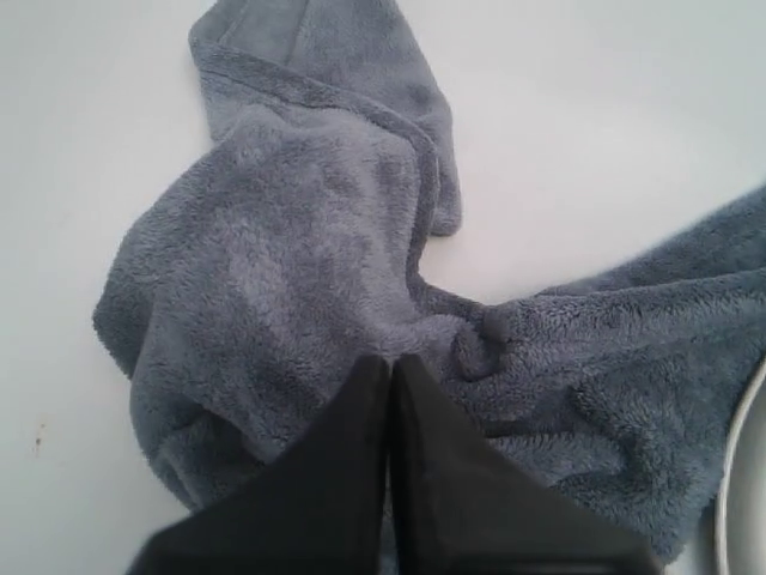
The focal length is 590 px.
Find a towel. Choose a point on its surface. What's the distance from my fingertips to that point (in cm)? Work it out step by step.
Where the fingertips would meet: at (389, 429), depth ≈ 12.0 cm
Towel: at (267, 272), depth ≈ 23.3 cm
Ahead = object depth − fingertip depth = 23.3 − 12.0 = 11.3 cm
Right of the fingertips ≈ -4.7 cm
Down from the fingertips ≈ -3.0 cm
Total distance = √(ahead² + right² + down²) = √(11.3² + (-4.7)² + (-3.0)²) = 12.6 cm
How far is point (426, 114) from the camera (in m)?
0.329
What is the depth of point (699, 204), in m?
0.284
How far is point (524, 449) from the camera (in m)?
0.237
